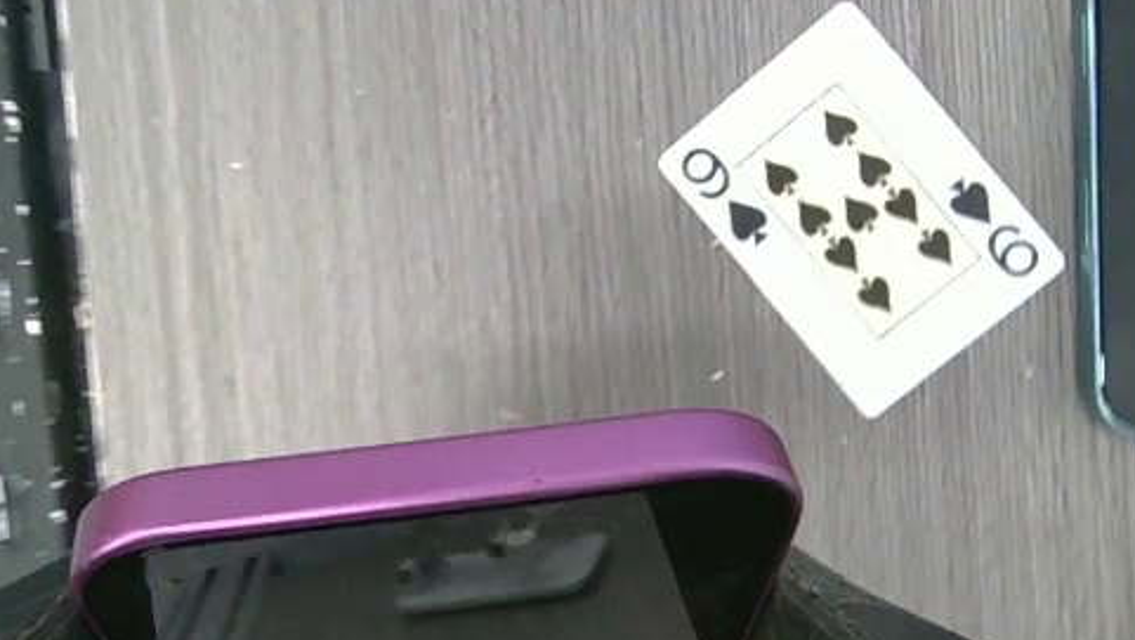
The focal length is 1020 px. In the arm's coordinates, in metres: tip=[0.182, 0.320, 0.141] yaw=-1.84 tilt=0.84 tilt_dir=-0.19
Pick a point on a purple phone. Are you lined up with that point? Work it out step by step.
Purple phone: pixel (425, 549)
Where the gripper would land if lowered vertically: (454, 525)
Gap right in the image ≈ 0.003 m
Gap up in the image ≈ 0.006 m, ignoring height (the point only appears below the landing spot because of the viewpoint)
Image right, in the arm's axes = (cos(yaw), sin(yaw)) = (cos(-1.84), sin(-1.84)) = (-0.266, -0.964)
Image up, in the arm's axes = (-sin(yaw), cos(yaw)) = (0.964, -0.266)
Move = gap right · image right + gap up · image up = 0.003 · (-0.266, -0.964) + 0.006 · (0.964, -0.266) = (0.005, -0.004) m
Goal = tip + move = (0.182, 0.320) + (0.005, -0.004) = (0.187, 0.316) m
Distance to move = √(0.005² + (-0.004)²) = 0.006 m
Lined up (within 0.02 m)? 0.006 < 0.02, so yes
